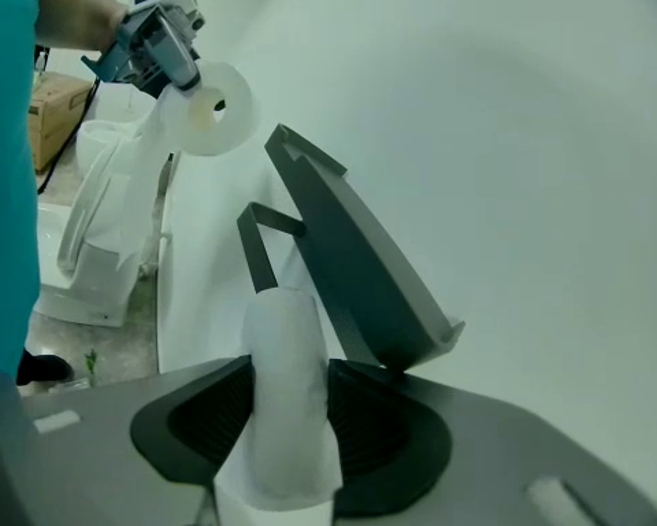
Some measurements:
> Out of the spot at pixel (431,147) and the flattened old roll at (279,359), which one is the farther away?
spot at pixel (431,147)
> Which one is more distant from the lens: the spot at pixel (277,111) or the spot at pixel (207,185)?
spot at pixel (207,185)
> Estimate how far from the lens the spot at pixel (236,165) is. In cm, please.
41.1
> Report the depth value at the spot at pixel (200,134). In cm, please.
16.3
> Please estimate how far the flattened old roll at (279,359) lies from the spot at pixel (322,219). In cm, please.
7.3
